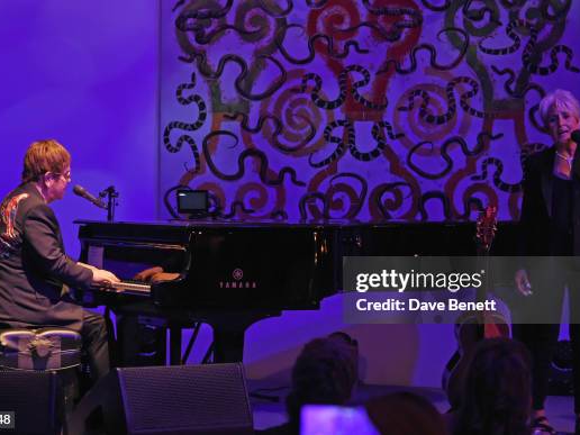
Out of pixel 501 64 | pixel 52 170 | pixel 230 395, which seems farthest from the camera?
pixel 501 64

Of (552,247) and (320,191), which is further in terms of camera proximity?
(320,191)

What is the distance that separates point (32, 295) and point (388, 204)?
4040 millimetres

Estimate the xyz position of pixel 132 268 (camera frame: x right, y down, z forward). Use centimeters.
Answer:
(-73, 23, 843)

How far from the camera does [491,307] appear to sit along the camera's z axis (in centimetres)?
929

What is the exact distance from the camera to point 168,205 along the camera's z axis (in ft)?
37.2

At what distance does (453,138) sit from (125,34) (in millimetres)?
2142

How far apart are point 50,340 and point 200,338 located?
14.2ft

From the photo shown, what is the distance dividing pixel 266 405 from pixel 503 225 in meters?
1.86

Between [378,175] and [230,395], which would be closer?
[230,395]

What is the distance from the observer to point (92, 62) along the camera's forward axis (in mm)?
11346

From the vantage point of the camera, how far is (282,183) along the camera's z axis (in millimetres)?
11242

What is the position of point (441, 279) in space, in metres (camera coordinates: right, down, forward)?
(0.77, 0.31, 9.28)

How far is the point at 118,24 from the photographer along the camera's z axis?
11.3m

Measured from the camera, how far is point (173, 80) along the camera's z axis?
447 inches

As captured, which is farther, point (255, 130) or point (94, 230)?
point (255, 130)

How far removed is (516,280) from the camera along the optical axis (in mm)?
8232

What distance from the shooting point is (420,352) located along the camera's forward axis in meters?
11.3

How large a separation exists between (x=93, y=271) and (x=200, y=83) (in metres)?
3.74

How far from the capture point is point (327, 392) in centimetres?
344

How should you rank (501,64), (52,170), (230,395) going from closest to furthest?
(230,395) < (52,170) < (501,64)

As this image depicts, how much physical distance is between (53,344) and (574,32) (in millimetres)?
4728

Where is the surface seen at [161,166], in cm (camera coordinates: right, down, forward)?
(-80, -32, 1139)
